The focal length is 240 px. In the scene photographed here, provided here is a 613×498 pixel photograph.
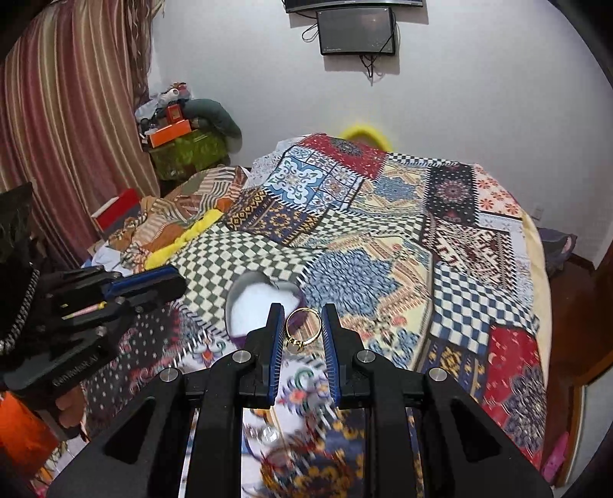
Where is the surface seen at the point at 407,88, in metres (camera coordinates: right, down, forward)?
(0.570, -0.862, 0.918)

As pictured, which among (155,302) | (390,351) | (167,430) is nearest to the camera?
(167,430)

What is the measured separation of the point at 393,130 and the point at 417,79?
34.1 centimetres

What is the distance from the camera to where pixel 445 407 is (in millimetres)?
50

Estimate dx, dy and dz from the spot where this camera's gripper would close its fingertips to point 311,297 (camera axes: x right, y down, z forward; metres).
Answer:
(0.015, 0.021, 0.171)

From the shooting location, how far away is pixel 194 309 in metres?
0.318

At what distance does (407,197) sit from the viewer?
0.547 m

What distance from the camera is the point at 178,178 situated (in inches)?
58.52

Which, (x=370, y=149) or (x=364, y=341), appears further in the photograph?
(x=370, y=149)

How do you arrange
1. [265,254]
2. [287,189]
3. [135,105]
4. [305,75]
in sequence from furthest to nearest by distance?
1. [135,105]
2. [305,75]
3. [287,189]
4. [265,254]

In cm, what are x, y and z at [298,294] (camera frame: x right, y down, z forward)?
(0.0, 4.8, 27.7)

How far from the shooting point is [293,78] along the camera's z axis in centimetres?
113.7

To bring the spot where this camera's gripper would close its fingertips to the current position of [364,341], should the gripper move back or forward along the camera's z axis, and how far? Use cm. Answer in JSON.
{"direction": "forward", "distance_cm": 8.6}

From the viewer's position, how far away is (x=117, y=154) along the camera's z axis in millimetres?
1270

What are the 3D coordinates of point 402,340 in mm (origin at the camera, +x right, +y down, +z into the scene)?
(104, 88, 210)

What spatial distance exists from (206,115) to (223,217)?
121.2cm

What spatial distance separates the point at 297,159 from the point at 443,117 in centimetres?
97.3

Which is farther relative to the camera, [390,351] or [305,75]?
[305,75]

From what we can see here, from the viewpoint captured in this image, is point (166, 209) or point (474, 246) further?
point (166, 209)

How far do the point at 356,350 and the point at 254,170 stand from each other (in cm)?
62.6

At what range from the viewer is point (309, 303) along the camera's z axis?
29.5cm

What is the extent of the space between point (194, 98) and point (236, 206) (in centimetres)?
159.7

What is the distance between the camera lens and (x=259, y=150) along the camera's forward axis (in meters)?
1.606

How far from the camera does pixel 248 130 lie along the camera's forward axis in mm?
1525

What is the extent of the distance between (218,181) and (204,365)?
0.948 meters

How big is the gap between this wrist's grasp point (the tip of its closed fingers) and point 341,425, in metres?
0.117

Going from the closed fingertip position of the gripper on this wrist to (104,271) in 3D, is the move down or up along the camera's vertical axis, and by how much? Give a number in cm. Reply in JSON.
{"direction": "up", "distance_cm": 2.2}
